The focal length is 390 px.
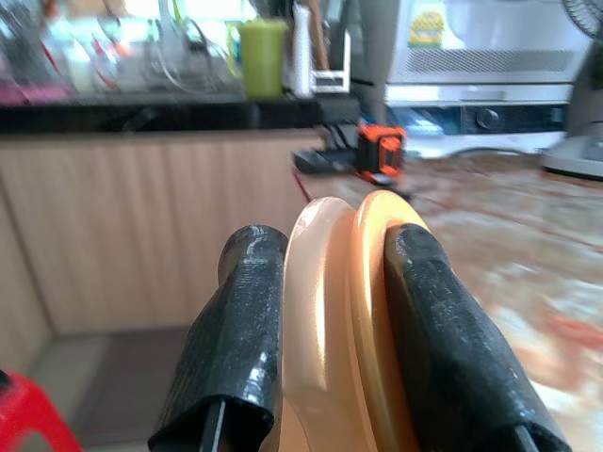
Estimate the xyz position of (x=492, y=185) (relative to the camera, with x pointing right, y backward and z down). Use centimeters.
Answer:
(33.8, -68.7, -6.8)

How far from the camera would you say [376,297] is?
7.5cm

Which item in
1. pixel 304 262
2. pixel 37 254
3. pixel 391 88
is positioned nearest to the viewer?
pixel 304 262

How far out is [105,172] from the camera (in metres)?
1.09

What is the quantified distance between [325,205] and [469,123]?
1068 millimetres

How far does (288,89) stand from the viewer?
115.4 centimetres

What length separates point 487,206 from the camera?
0.59m

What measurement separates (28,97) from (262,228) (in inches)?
52.09

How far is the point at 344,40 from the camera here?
3.665ft

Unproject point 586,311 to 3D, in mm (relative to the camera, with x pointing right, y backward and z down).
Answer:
(260, -349, 82)

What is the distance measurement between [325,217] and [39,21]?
4.977 ft

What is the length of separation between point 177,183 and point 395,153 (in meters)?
0.68

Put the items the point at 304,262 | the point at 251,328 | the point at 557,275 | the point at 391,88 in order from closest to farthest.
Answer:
the point at 251,328 → the point at 304,262 → the point at 557,275 → the point at 391,88

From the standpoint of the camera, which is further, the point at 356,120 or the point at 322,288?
the point at 356,120

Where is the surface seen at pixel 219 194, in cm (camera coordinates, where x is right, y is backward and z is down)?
(-26.5, -114.3, -8.8)

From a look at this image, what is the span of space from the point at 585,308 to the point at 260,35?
3.311 feet

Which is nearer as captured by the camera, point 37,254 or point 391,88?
point 391,88

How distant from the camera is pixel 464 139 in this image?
1.04 meters

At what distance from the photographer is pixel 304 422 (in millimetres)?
71

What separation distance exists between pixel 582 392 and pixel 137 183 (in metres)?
1.12

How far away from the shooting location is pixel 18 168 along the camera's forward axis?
1053mm

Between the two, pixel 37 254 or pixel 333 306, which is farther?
pixel 37 254

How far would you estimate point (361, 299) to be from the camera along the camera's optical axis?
2.88 inches
